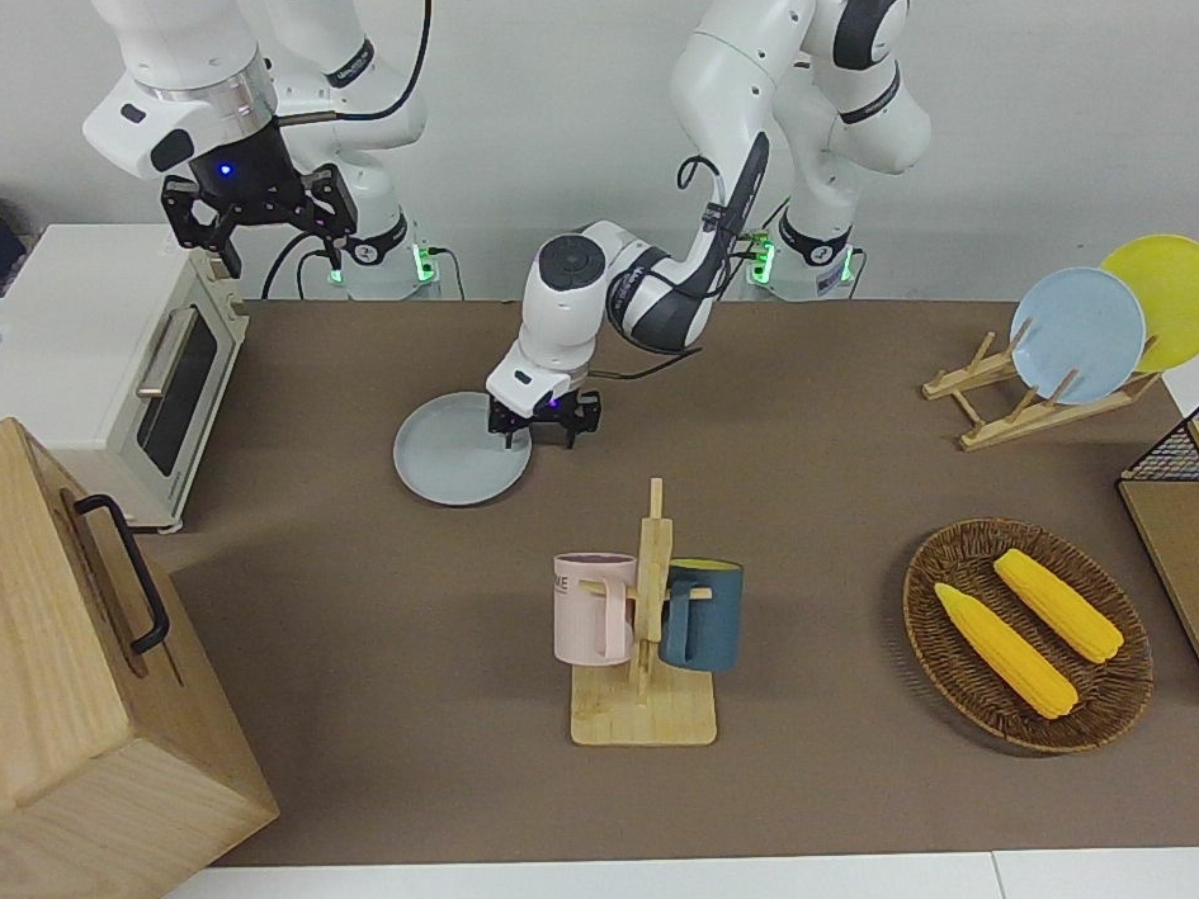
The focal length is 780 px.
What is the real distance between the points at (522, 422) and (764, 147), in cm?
43.8
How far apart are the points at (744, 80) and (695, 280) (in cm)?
20.7
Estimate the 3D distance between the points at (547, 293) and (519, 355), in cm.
12.0
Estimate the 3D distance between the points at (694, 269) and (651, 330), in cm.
8.0
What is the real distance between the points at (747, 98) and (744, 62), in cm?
3.4
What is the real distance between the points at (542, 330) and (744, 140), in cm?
29.1
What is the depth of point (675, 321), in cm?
83.9
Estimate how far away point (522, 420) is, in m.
1.004
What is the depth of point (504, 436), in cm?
105.0
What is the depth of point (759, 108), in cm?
81.8
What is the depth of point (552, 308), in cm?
80.0
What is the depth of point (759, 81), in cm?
80.6
